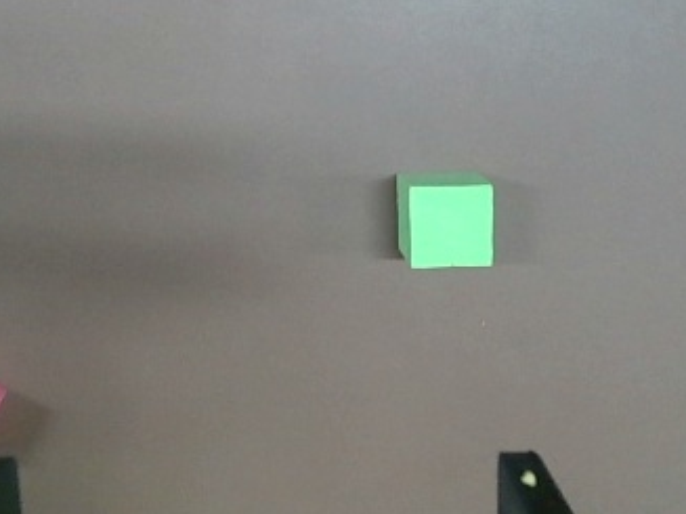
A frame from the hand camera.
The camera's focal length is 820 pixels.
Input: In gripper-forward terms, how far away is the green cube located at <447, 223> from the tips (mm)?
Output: 408
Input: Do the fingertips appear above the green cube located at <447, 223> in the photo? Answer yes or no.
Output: No.
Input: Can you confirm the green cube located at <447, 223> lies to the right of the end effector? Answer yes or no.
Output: Yes.
